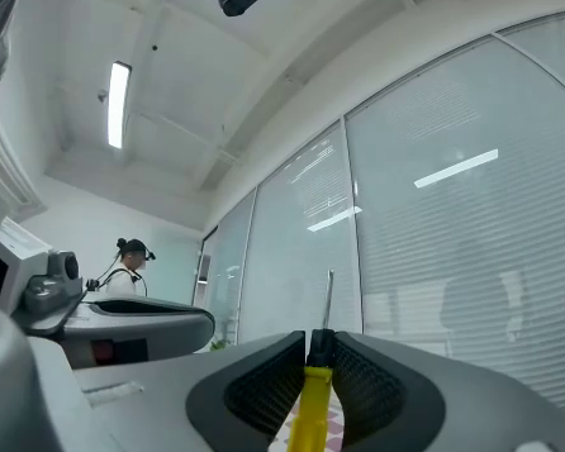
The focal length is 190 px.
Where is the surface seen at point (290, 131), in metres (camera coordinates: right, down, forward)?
(0.052, -0.886, 1.722)

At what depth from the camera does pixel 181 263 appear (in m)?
3.07

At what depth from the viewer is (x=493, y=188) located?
0.36 meters

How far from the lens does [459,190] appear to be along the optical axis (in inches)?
18.04

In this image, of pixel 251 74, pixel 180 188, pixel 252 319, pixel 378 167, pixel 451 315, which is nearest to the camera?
pixel 451 315

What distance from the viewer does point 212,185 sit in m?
3.75

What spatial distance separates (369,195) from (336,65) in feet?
5.29

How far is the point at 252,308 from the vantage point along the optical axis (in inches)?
48.89

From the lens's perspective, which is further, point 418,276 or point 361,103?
point 361,103

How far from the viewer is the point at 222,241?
7.429 feet

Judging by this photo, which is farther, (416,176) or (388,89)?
(388,89)

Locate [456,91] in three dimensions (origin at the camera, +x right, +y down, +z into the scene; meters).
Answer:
(0.712, -0.624, 0.531)

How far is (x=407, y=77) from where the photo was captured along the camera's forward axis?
78.3 cm

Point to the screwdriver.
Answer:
[303, 434]

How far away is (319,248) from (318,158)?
61.4 cm

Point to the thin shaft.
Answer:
[328,298]

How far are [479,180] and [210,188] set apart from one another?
3994mm

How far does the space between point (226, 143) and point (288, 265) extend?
2210mm

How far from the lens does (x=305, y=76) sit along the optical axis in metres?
1.84
